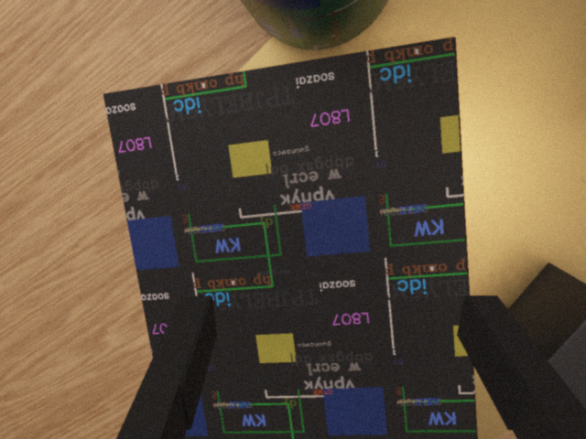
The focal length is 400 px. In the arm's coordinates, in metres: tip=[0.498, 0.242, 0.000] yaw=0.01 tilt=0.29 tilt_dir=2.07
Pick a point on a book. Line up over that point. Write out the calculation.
Book: pixel (309, 240)
Spot straight below the gripper: (344, 247)
Error right in the picture ≈ -0.015 m
Error up in the picture ≈ 0.002 m
Picture right, in the arm's axes = (cos(yaw), sin(yaw)) = (cos(0.01), sin(0.01)) = (1.000, 0.010)
Picture up, in the arm's axes = (-sin(yaw), cos(yaw)) = (-0.010, 1.000)
Move = error right * picture right + error up * picture up = -0.015 * (1.000, 0.010) + 0.002 * (-0.010, 1.000) = (-0.015, 0.002) m
Target = tip + move = (0.498, 0.242) + (-0.015, 0.002) = (0.483, 0.244) m
Distance to move = sqrt((-0.015)^2 + 0.002^2) = 0.015 m
Lined up before moving (within 0.02 m)? 0.015 < 0.02, so yes
